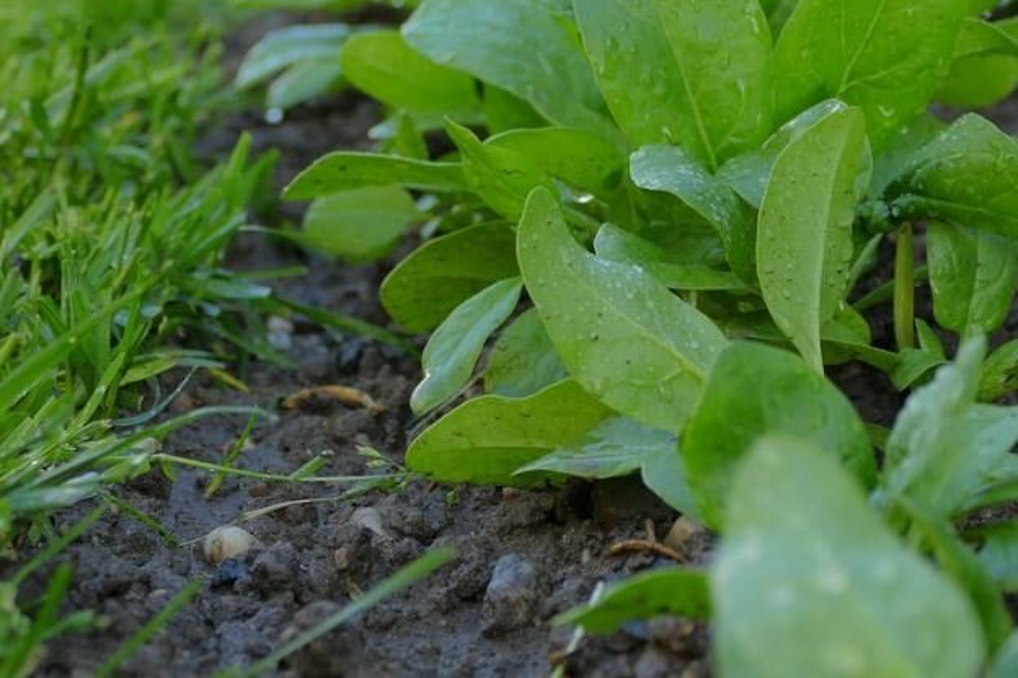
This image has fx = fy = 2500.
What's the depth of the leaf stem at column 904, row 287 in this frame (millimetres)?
656
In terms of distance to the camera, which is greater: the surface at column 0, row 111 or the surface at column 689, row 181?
surface at column 0, row 111
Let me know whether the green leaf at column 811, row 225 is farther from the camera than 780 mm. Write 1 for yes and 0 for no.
0
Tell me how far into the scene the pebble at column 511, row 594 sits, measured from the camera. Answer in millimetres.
592
